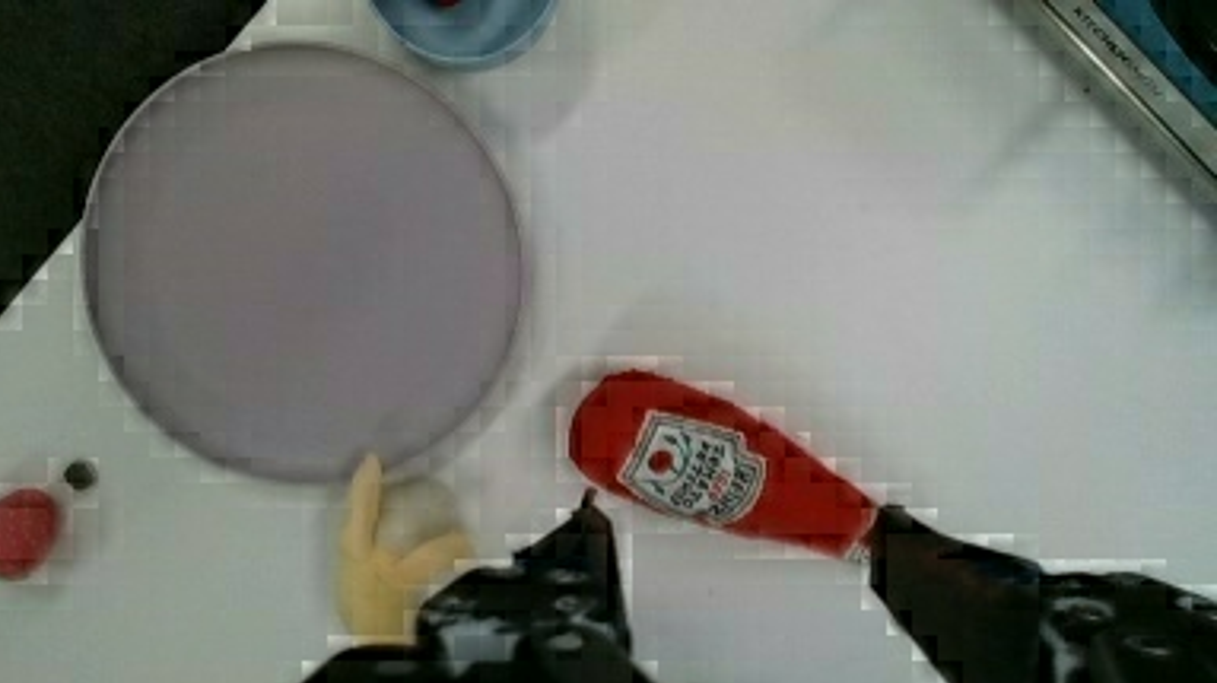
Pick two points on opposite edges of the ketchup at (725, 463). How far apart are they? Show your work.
Actual size ≈ 6.5 cm
Edge pixels: (704, 521), (746, 411)
Size in pixels = √((746 − 704)² + (521 − 411)²) = 118 px
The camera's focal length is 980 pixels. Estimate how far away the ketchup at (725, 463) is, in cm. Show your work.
Depth = focal length × actual size / size in pixels = 980 × 6.5 / 118 = 54.0 cm
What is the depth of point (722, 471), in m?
0.533
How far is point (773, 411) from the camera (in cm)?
56.2
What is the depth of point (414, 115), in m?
0.548
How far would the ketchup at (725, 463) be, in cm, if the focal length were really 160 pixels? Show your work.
Depth = focal length × actual size / size in pixels = 160 × 6.5 / 118 = 8.8 cm
